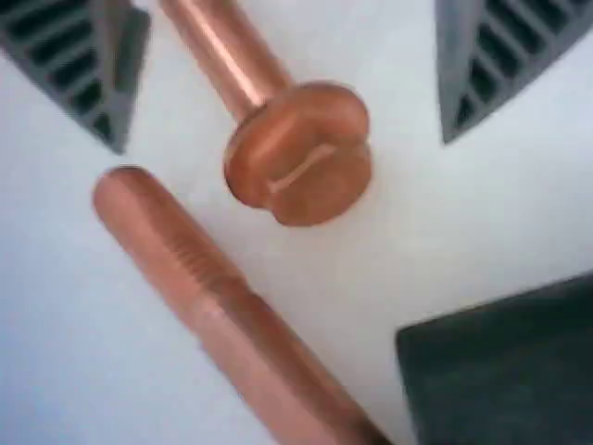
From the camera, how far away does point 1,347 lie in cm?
15.6

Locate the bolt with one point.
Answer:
(297, 162)

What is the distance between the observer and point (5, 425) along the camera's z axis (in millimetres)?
158

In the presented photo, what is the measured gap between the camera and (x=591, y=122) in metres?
0.158

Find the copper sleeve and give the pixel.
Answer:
[212, 298]
